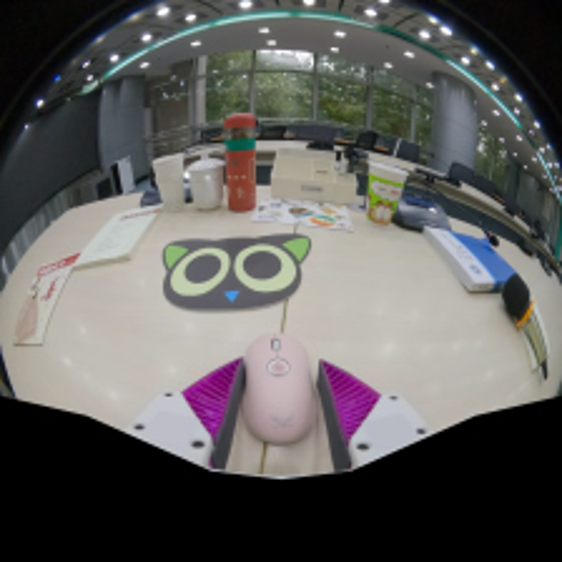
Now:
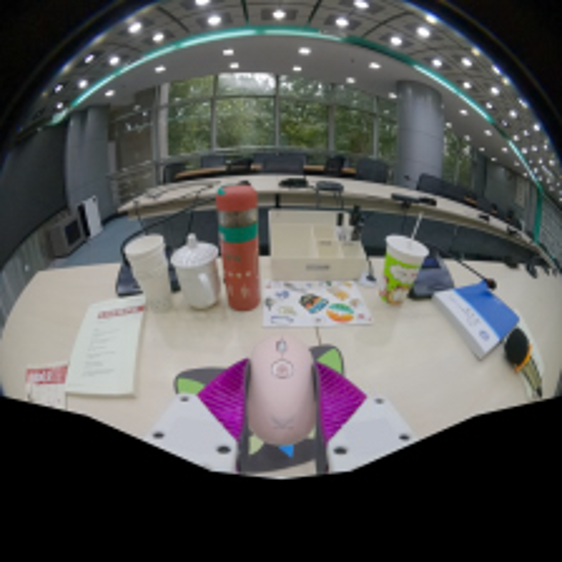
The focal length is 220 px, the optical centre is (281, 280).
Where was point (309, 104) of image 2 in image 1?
[350, 84]
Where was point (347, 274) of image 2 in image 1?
[339, 199]
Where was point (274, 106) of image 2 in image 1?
[313, 83]
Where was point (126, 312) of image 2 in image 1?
[144, 214]
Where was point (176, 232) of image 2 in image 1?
hidden
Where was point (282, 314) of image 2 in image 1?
[269, 215]
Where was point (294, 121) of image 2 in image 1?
[335, 100]
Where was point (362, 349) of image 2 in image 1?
[333, 244]
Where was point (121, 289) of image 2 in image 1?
[144, 201]
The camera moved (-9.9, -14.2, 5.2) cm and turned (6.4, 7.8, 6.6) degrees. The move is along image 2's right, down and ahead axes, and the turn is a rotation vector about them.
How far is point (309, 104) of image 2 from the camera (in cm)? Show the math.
Same point in image 1: (350, 84)
Lens distortion: too large to triangulate
Depth by eye ≈ 359.5 cm
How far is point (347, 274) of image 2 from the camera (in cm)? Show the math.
Same point in image 1: (339, 199)
Lens distortion: too large to triangulate
Depth by eye ≈ 49.1 cm
